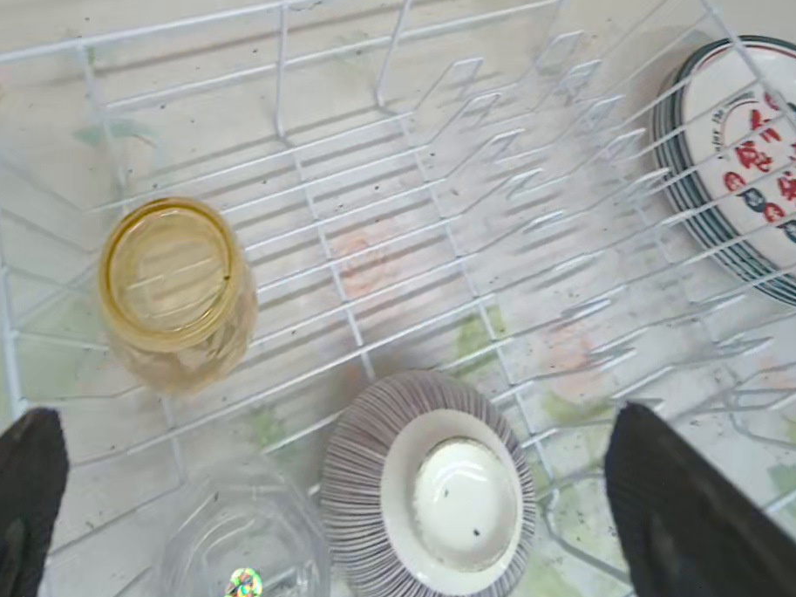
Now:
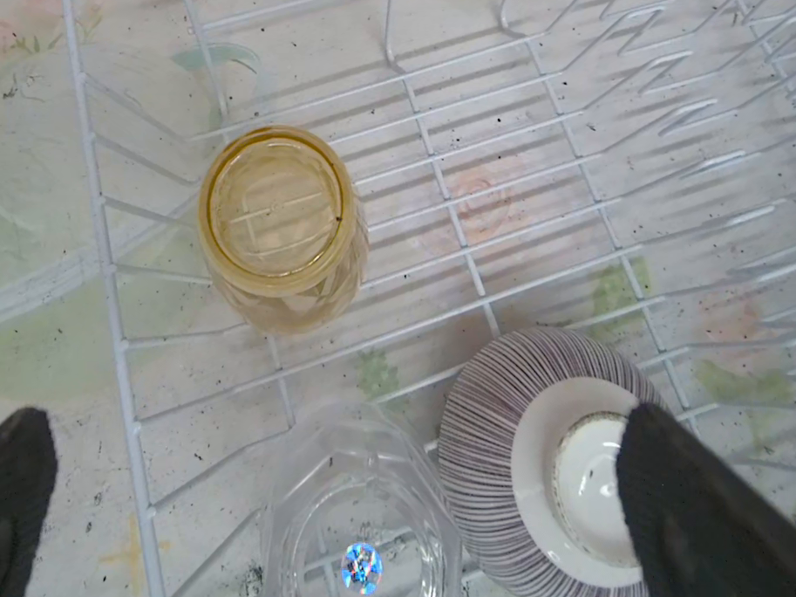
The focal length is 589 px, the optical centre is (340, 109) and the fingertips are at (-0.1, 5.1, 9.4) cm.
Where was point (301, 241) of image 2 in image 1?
[195, 302]
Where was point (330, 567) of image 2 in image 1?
out of view
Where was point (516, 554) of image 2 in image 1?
[385, 577]
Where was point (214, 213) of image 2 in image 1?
[113, 278]
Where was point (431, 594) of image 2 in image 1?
out of view
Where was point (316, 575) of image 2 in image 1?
out of view
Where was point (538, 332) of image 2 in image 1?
[408, 376]
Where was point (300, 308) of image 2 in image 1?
[192, 363]
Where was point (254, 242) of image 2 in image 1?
[151, 304]
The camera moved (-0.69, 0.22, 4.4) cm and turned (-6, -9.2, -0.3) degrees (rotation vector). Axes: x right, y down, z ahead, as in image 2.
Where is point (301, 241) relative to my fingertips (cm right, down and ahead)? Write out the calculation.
Match in image 1: (195, 302)
Lens distortion: small, but non-square pixels can throw off triangulation
Estimated depth ≈ 22.6 cm
Right of the camera ≈ -1.5 cm
Down from the camera ≈ 4.7 cm
Offset = (right, down, depth) − fingertips = (-1.5, 4.7, 22.6) − (-0.1, 5.1, 9.4) = (-1.4, -0.4, 13.2) cm
If I closed now, would that point be between the fingertips? no
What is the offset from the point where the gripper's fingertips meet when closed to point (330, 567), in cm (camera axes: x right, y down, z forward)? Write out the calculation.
Match in image 1: out of view, so can't triangulate
Estimated depth ≈ 19.0 cm
Right of the camera ≈ -0.3 cm
Down from the camera ≈ 13.8 cm
Offset = (right, down, depth) − fingertips = (-0.3, 13.8, 19.0) − (-0.1, 5.1, 9.4) = (-0.2, 8.7, 9.6) cm
If I closed now, would that point be between the fingertips? no
